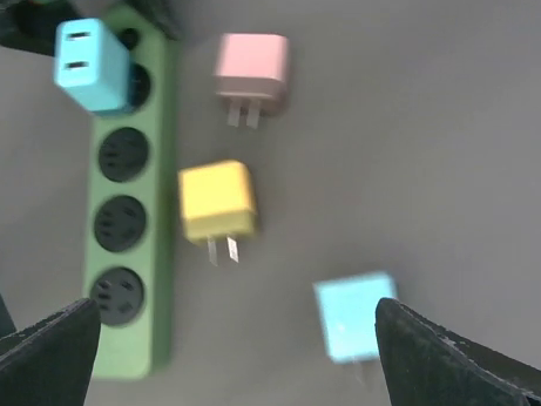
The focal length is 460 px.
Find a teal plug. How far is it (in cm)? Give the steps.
Position in the image: (93, 63)
Opposite edges: (91, 111), (94, 19)
Span in pixels = √((94 - 91)² + (111 - 19)²) = 92 px
Physical span ≈ 5.2 cm
Distance = focal length × physical span / span in pixels = 460 × 5.2 / 92 = 26.0 cm
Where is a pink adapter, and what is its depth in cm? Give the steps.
Position in the image: (252, 60)
Opposite edges: (251, 34), (251, 126)
Span in pixels = 126 - 34 = 92 px
Physical span ≈ 5.7 cm
Distance = focal length × physical span / span in pixels = 460 × 5.7 / 92 = 28.5 cm
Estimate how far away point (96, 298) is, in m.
0.280
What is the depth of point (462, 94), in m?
0.286
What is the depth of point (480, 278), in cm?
26.7
